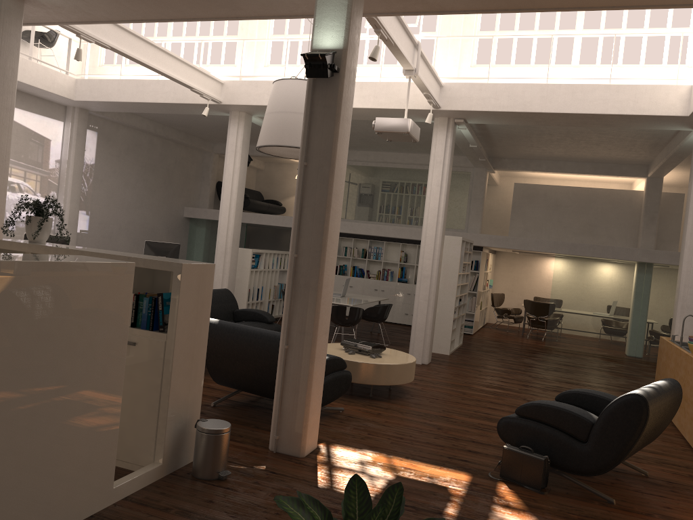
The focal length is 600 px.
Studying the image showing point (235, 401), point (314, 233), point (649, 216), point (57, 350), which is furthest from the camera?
point (649, 216)

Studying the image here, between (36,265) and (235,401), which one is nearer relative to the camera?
(36,265)

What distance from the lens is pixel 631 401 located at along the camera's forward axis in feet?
18.5

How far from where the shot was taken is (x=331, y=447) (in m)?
6.60

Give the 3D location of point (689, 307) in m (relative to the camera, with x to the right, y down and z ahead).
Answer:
(6.06, 0.83, 10.58)

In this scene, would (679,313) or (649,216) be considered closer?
(679,313)

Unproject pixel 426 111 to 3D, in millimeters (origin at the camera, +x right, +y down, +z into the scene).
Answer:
(1552, -2899, 11711)

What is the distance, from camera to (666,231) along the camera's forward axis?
1696 centimetres

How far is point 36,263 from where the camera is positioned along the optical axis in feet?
12.4

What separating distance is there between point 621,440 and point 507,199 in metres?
16.8

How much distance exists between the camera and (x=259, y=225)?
20.6 metres

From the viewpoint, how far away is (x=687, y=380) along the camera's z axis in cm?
871

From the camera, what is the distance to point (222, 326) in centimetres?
736

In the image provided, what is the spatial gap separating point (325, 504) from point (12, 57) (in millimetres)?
6916

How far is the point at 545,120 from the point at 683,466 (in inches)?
262

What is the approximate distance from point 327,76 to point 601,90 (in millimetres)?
6599

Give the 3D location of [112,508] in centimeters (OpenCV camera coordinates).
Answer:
(-182, 193, 466)

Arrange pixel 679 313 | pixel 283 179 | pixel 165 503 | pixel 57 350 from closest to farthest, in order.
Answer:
pixel 57 350, pixel 165 503, pixel 679 313, pixel 283 179

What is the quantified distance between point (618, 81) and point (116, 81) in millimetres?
10787

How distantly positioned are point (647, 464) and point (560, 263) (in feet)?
33.7

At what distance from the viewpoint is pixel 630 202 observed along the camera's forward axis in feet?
56.7

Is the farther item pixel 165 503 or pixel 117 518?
pixel 165 503

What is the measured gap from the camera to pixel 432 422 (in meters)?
8.02
